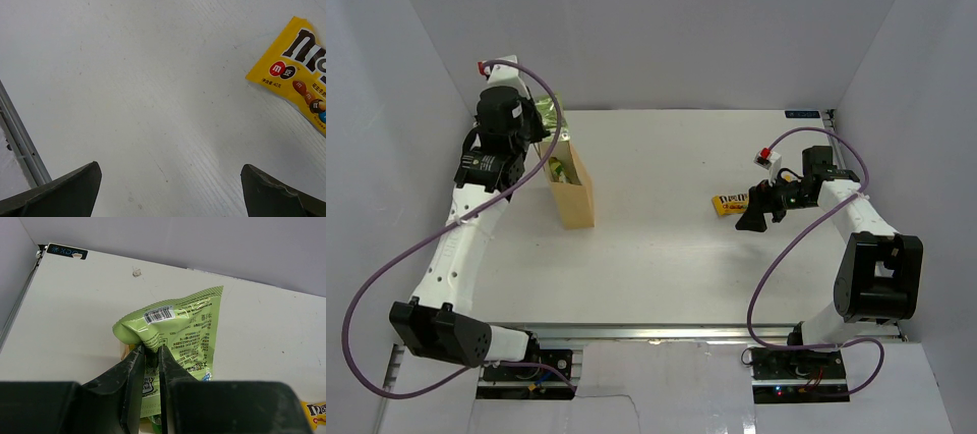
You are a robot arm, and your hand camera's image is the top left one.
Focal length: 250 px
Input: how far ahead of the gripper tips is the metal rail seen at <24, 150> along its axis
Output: 14 cm
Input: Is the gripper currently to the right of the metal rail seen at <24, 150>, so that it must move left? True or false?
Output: true
